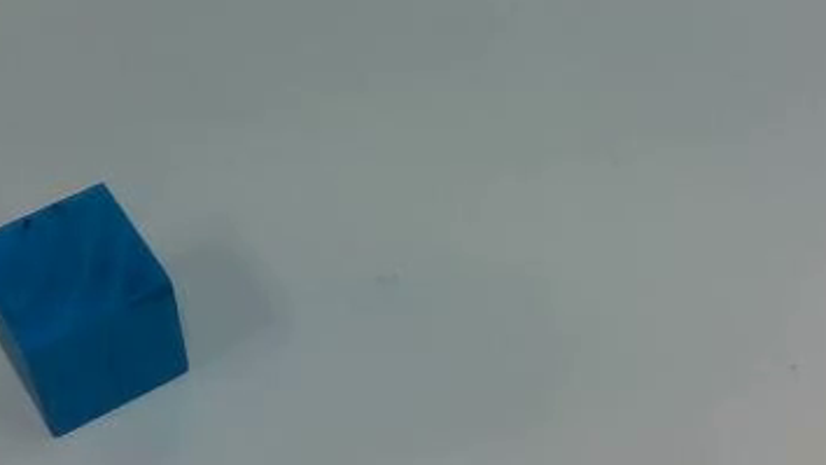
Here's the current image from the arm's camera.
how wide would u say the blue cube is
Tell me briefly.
The real width of the blue cube is roughly 0.052 m.

